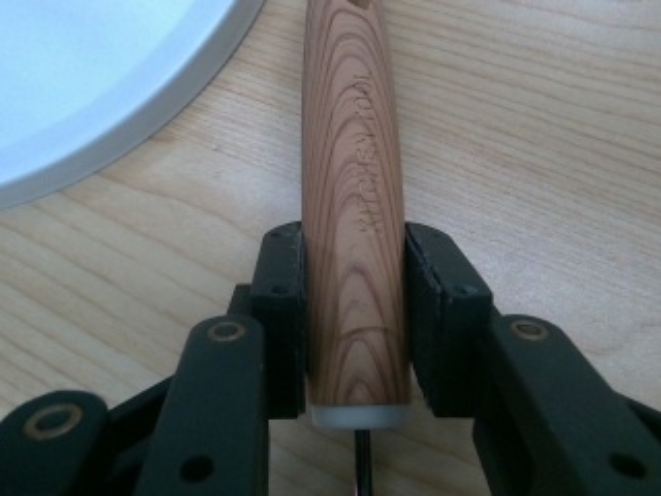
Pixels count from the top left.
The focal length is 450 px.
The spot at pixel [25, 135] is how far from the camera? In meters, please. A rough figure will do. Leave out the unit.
0.12
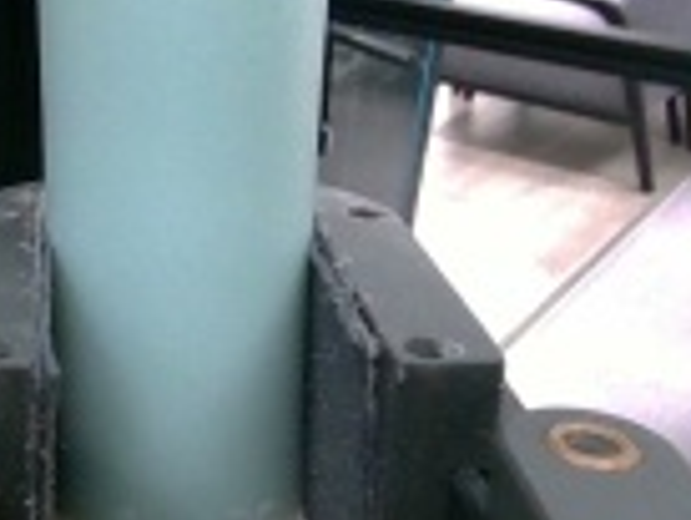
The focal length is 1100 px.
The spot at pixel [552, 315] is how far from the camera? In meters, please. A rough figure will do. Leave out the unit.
2.50
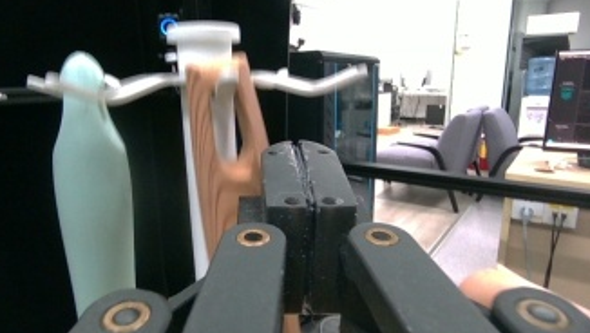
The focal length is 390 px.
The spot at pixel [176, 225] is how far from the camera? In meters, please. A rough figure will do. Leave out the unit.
1.49
